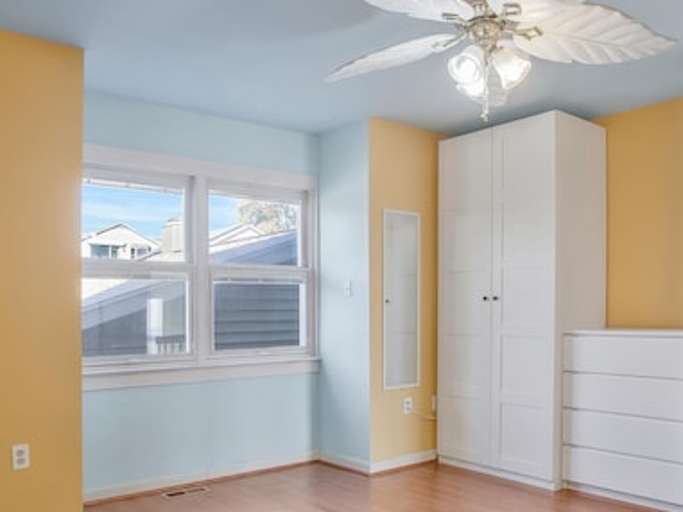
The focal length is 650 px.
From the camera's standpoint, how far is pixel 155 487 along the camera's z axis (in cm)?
411

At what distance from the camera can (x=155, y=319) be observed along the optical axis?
4281 mm

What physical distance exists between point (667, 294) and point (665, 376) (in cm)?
67

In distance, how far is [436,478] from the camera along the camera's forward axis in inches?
164

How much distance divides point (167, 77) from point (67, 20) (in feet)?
2.38

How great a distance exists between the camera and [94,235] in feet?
13.5

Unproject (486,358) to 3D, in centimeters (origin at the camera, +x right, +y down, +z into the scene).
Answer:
(98, 69, 424)

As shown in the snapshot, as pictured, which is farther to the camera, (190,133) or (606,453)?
(190,133)

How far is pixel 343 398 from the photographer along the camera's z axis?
4588mm

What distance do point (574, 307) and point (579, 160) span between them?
0.95 metres

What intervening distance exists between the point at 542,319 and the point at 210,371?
7.14 ft

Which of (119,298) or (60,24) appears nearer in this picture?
(60,24)

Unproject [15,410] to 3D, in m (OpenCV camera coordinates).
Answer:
(-1.48, 0.72, 3.19)

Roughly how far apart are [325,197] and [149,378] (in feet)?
5.65

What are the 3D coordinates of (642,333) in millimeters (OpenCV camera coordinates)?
(1690, 439, 3429)

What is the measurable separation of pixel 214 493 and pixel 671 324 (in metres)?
2.97

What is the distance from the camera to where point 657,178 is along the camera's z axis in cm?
384

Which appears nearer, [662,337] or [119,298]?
[662,337]

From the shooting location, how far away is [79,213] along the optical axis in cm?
340

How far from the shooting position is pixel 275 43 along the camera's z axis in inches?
126

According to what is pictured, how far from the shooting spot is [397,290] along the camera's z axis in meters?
4.61
